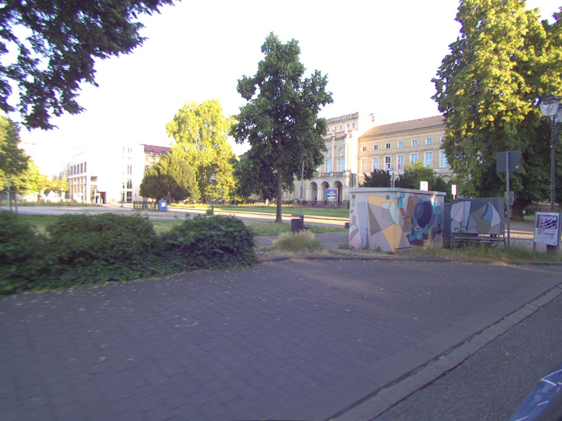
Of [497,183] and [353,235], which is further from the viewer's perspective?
[497,183]

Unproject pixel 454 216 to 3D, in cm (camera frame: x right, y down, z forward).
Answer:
(543, 19, 1108)

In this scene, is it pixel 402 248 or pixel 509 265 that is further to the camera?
pixel 402 248

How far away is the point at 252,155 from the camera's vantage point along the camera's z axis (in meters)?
17.5

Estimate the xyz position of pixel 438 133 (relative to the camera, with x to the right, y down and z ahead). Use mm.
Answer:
(33544, -15802, 74805)

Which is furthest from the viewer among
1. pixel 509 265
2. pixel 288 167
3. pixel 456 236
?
pixel 288 167

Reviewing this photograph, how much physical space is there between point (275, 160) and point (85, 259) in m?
14.4

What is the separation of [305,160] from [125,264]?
1338cm

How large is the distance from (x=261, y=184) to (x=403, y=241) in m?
10.3

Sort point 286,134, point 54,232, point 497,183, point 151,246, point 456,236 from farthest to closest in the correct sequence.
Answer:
1. point 497,183
2. point 286,134
3. point 456,236
4. point 151,246
5. point 54,232

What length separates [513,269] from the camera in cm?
808

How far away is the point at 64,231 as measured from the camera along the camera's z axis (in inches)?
231

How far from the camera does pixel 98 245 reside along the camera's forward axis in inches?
230

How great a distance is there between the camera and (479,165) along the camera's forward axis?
32218 millimetres

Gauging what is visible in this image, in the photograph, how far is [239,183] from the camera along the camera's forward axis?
1748 centimetres

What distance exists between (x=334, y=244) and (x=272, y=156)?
9.30 meters

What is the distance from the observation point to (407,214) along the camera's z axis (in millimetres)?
9719

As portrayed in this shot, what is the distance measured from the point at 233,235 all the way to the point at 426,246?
6070mm

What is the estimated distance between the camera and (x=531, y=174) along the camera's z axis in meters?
31.2

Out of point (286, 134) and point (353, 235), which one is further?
point (286, 134)

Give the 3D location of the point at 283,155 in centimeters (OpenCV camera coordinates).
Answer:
(12, -271, 1787)

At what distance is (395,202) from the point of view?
9409 mm

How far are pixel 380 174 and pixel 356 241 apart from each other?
31829 mm
